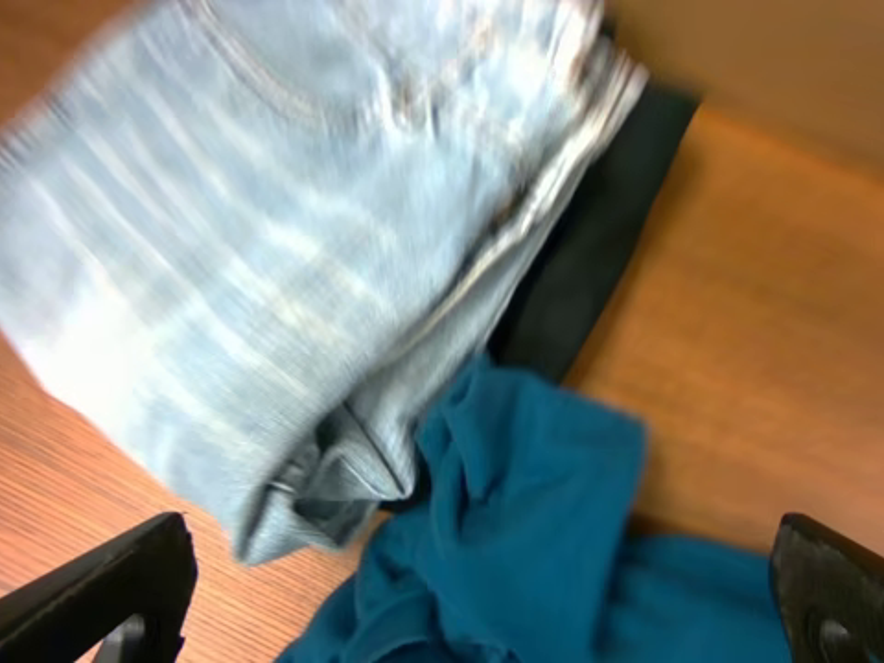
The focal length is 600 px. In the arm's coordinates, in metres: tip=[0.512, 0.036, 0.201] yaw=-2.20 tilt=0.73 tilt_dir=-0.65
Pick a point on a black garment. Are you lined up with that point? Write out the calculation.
Black garment: pixel (566, 288)
Where the gripper would land if it went straight down: (475, 517)
Error right in the picture ≈ 0.039 m
Error up in the picture ≈ 0.100 m
Picture right, in the arm's axes = (cos(yaw), sin(yaw)) = (cos(-2.20), sin(-2.20)) = (-0.589, -0.808)
Picture up, in the arm's axes = (-sin(yaw), cos(yaw)) = (0.808, -0.589)
Move = error right × picture right + error up × picture up = 0.039 × (-0.589, -0.808) + 0.100 × (0.808, -0.589) = (0.058, -0.090) m
New position = tip + move = (0.512, 0.036) + (0.058, -0.090) = (0.570, -0.054) m
Distance to move = √(0.058² + (-0.090)²) = 0.107 m
Lined up (within 0.02 m)? 0.107 ≥ 0.02, so no
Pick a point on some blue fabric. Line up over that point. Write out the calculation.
Blue fabric: pixel (505, 577)
Where the gripper would land if it went straight down: (475, 517)
Error right in the picture ≈ 0.012 m
Error up in the picture ≈ -0.023 m
Picture right, in the arm's axes = (cos(yaw), sin(yaw)) = (cos(-2.20), sin(-2.20)) = (-0.589, -0.808)
Picture up, in the arm's axes = (-sin(yaw), cos(yaw)) = (0.808, -0.589)
Move = error right × picture right + error up × picture up = 0.012 × (-0.589, -0.808) + (-0.023) × (0.808, -0.589) = (-0.026, 0.004) m
New position = tip + move = (0.512, 0.036) + (-0.026, 0.004) = (0.486, 0.040) m
Distance to move = √((-0.026)² + 0.004²) = 0.026 m
Lined up already (within 0.02 m)? 0.026 ≥ 0.02, so no
